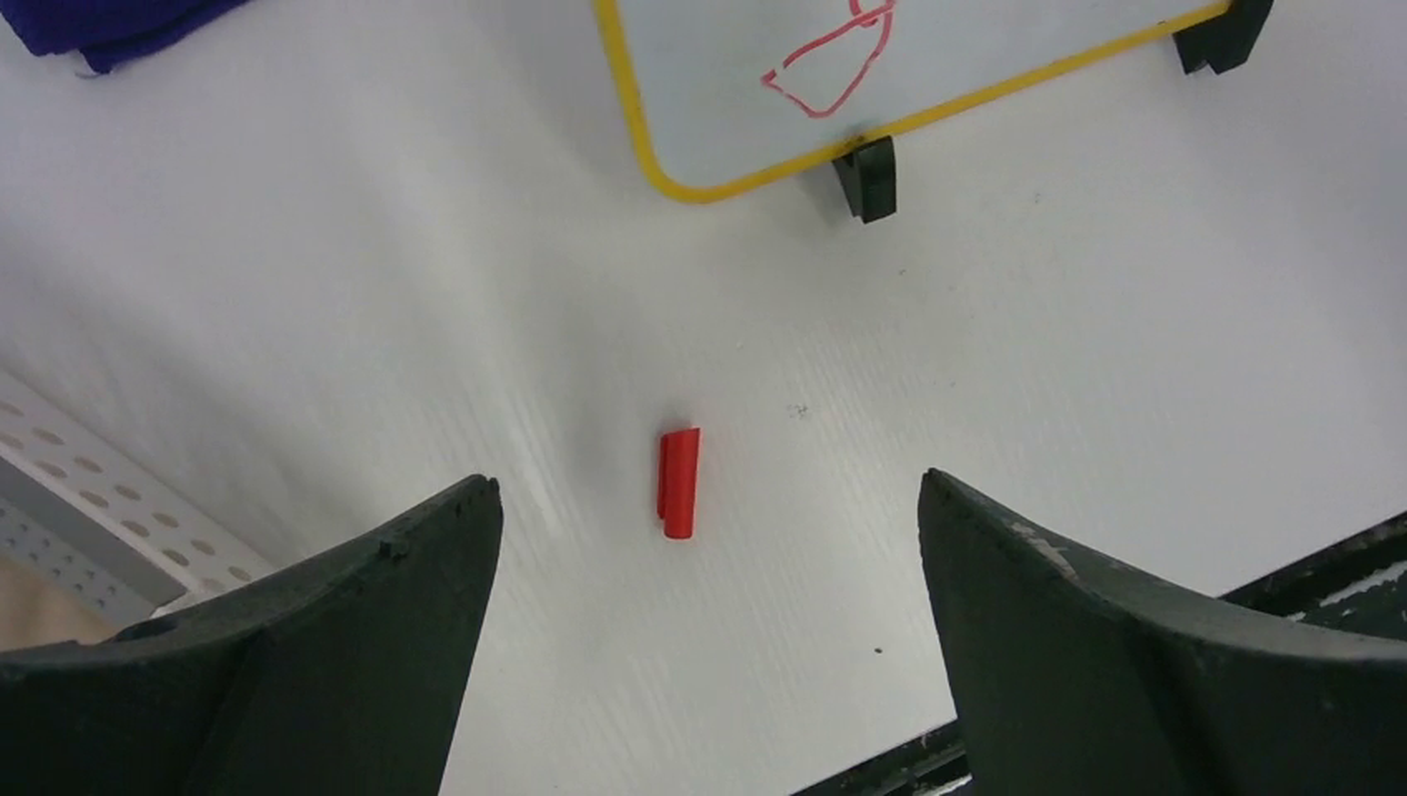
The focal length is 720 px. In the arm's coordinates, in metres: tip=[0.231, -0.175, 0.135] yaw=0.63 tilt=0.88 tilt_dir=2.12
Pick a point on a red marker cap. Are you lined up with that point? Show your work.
Red marker cap: at (677, 481)
Going straight down, the gripper lands at: (677, 449)
Error right in the picture ~ 0.001 m
Error up in the picture ~ -0.013 m
Picture right, in the arm's axes = (cos(yaw), sin(yaw)) = (cos(0.63), sin(0.63)) = (0.808, 0.589)
Picture up, in the arm's axes = (-sin(yaw), cos(yaw)) = (-0.589, 0.808)
Move = error right * picture right + error up * picture up = 0.001 * (0.808, 0.589) + (-0.013) * (-0.589, 0.808) = (0.008, -0.010) m
New position = tip + move = (0.231, -0.175) + (0.008, -0.010) = (0.239, -0.185) m
Length of the move = sqrt(0.008**2 + (-0.010)**2) = 0.013 m
Lined up (within 0.02 m)? 0.013 < 0.02, so yes
